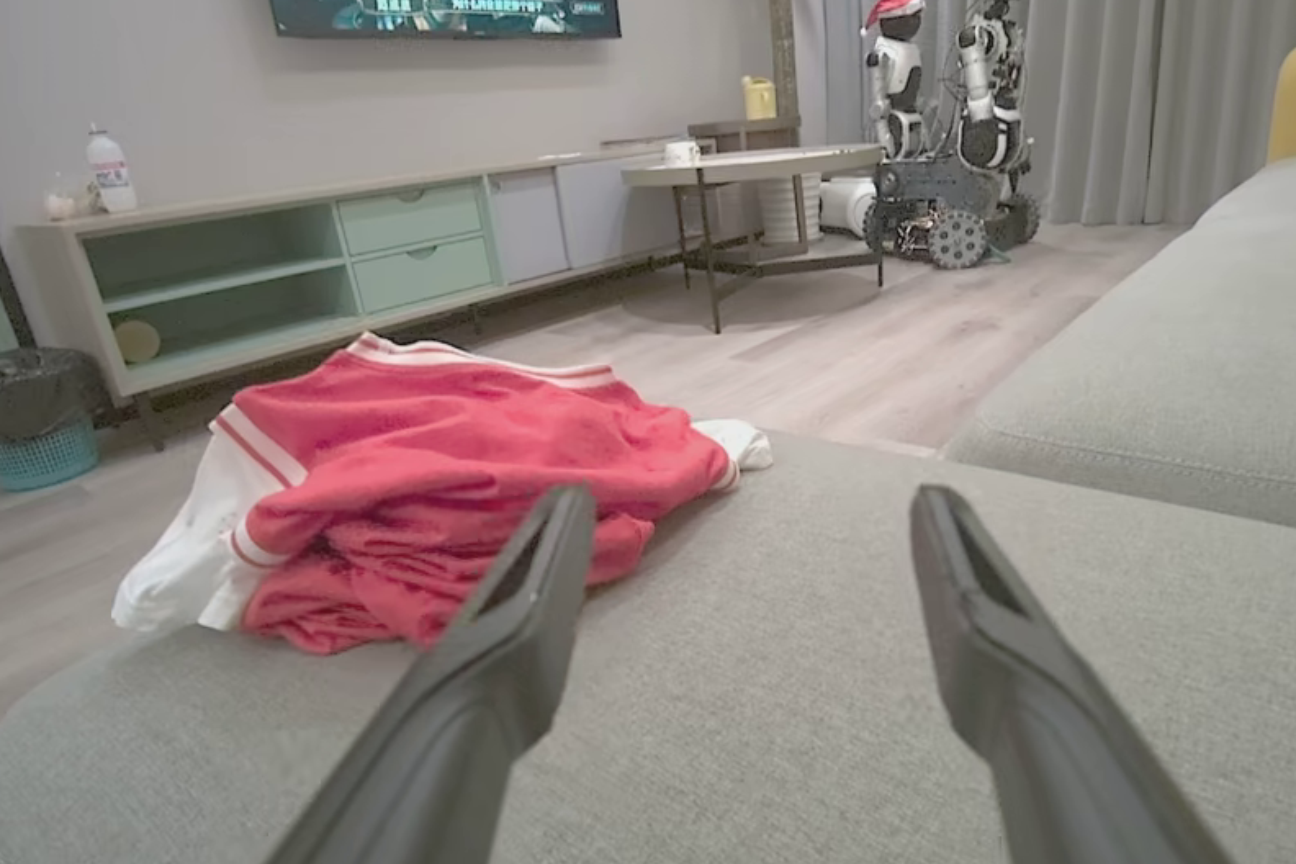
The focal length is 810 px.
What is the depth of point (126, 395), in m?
1.673
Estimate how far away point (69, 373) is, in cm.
158.1
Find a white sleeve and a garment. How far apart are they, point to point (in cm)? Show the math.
White sleeve: pixel (190, 580), depth ≈ 38.6 cm
Garment: pixel (380, 465), depth ≈ 37.1 cm
Offset in the image plane ≈ 11.5 cm
Depth offset = 38.6 − 37.1 = 1.5 cm
Straight-line distance = √(offset in the image plane² + depth offset²) = √(11.5² + 1.5²) = 11.6 cm
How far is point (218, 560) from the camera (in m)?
0.382
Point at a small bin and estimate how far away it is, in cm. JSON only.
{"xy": [15, 396], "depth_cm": 149.8}
